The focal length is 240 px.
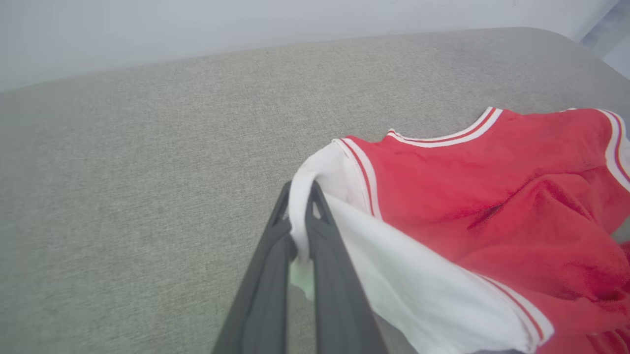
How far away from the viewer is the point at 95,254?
0.16m

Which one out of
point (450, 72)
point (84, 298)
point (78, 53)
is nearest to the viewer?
point (84, 298)

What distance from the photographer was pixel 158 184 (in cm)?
19.6

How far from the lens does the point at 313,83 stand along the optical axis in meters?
0.28

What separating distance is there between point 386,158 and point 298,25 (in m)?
0.39

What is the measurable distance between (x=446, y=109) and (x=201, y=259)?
11.01 inches

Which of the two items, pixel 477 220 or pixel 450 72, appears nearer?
pixel 477 220

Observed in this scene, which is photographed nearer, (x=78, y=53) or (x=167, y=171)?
(x=167, y=171)

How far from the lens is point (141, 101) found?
25.3cm

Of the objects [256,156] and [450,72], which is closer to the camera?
[256,156]

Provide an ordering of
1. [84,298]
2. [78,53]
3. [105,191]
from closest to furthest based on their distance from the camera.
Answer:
[84,298]
[105,191]
[78,53]

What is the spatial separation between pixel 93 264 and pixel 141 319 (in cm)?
5.5

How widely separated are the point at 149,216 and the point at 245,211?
0.238ft

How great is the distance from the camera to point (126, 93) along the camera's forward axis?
0.850ft

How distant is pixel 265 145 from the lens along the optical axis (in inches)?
8.78

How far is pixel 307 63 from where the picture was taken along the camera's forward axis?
305 mm

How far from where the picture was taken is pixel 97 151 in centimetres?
21.1

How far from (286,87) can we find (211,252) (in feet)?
0.62

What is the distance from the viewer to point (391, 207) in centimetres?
18.3

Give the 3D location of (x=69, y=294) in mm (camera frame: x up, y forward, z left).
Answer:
(-84, 149, 162)

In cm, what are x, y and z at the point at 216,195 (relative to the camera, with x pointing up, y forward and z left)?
(-2.2, 19.2, 7.7)

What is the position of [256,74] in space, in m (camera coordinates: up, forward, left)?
(0.113, 0.286, 0.068)

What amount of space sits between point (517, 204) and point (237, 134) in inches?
9.70
